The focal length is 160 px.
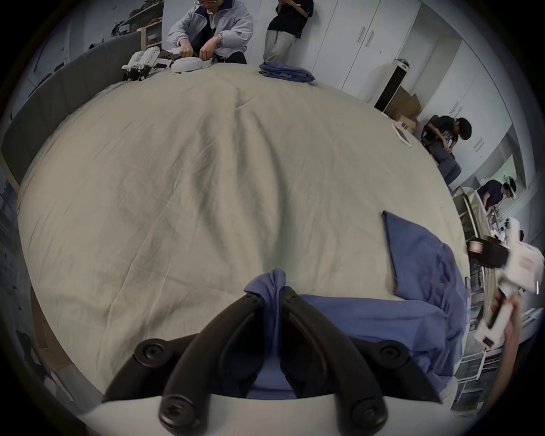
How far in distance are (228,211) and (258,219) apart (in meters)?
0.03

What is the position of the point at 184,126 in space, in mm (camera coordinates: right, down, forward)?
(-161, -168, 235)

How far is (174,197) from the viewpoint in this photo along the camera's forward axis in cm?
17.1

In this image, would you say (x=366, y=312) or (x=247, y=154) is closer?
(x=366, y=312)

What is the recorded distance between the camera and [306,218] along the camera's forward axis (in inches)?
7.73

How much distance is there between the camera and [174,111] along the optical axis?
26.0 cm

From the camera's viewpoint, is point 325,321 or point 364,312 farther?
point 364,312

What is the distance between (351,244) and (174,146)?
11.75 inches

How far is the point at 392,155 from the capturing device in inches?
14.00

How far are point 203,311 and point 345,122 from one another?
508 millimetres

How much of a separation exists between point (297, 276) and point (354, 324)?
0.275 feet

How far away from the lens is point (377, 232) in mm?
213

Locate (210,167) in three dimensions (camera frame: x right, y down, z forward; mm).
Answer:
(-84, -68, 200)

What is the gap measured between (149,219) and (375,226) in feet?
1.02

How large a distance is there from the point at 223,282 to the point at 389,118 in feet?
3.26

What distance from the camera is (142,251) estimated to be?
136mm

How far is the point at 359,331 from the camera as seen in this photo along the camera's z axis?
0.13m

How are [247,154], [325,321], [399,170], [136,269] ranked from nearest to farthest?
[325,321]
[136,269]
[247,154]
[399,170]

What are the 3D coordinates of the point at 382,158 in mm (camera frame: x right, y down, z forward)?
(273, -149, 324)

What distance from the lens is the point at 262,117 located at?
286mm

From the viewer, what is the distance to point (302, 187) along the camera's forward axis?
0.22m

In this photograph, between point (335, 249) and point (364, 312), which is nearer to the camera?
point (364, 312)

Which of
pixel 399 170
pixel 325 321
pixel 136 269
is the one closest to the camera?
pixel 325 321
